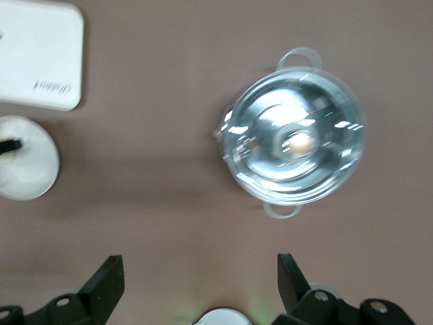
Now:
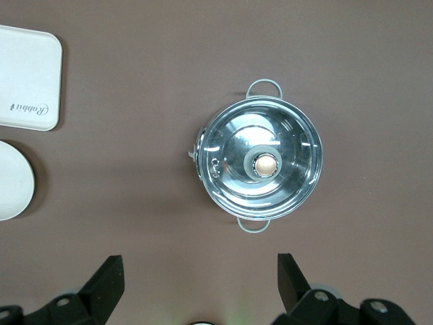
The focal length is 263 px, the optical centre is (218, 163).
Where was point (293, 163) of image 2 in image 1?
[327, 144]
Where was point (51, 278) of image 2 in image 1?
[76, 257]
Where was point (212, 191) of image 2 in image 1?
[236, 174]
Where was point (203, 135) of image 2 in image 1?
[229, 112]
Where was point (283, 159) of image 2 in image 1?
[317, 139]
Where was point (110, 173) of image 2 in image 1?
[132, 154]
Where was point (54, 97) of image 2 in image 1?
[76, 75]
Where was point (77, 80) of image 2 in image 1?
[99, 57]
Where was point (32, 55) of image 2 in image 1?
[53, 31]
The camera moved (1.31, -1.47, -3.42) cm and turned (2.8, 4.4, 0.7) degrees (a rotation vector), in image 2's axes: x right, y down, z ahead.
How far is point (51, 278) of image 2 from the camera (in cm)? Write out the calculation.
In image 1: (76, 257)
Lens distortion: small
Without the rotation = (76, 257) rotated by (-2.8, -4.4, -0.7) degrees = (47, 279)
Shift in x = 47 - 51 = -4 px, too small to triangulate
Depth ≈ 67.4 cm
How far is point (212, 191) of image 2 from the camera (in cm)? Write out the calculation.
In image 1: (236, 174)
Lens distortion: small
Without the rotation = (236, 174) rotated by (-2.8, -4.4, -0.7) degrees = (216, 187)
Shift in x = 216 - 212 = 4 px, too small to triangulate
Depth ≈ 53.0 cm
